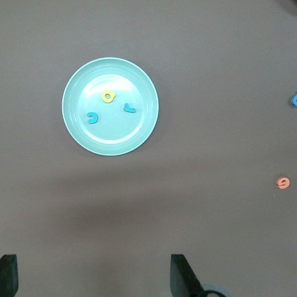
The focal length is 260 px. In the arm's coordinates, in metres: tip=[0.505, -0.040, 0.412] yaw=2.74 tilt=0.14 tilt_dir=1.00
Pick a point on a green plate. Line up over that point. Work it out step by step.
Green plate: pixel (79, 128)
Where the gripper would land: (110, 148)
Offset right in the picture ≈ -0.065 m
Offset up in the picture ≈ 0.043 m
Picture right, in the arm's axes = (cos(yaw), sin(yaw)) = (cos(2.74), sin(2.74)) = (-0.920, 0.391)
Picture up, in the arm's axes = (-sin(yaw), cos(yaw)) = (-0.391, -0.920)
Move = offset right × picture right + offset up × picture up = -0.065 × (-0.920, 0.391) + 0.043 × (-0.391, -0.920) = (0.043, -0.065) m
Target = tip + move = (0.505, -0.040) + (0.043, -0.065) = (0.548, -0.105) m
Length of the move = √(0.043² + (-0.065)²) = 0.078 m
Already lined up (within 0.02 m)? 0.078 ≥ 0.02, so no
